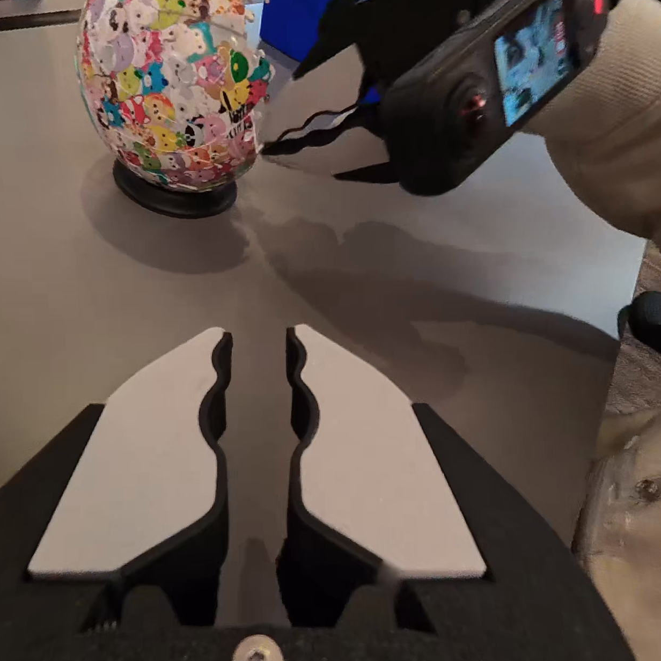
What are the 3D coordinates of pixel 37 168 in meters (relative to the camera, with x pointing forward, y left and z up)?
(0.277, 0.202, 0.110)

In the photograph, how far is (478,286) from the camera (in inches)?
15.04

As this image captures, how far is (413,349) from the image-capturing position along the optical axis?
0.30 m

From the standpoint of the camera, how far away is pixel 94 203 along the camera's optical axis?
277mm

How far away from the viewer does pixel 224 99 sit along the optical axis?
9.21 inches

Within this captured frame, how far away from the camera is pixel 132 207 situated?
0.943ft

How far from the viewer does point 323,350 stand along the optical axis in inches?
4.48

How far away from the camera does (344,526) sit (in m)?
0.07

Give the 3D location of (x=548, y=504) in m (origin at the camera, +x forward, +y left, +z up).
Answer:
(0.264, -0.122, -0.102)

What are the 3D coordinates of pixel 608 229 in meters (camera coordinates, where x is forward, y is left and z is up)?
(0.547, -0.299, 0.107)

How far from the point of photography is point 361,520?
2.71 inches

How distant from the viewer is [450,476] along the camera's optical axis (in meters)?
0.08
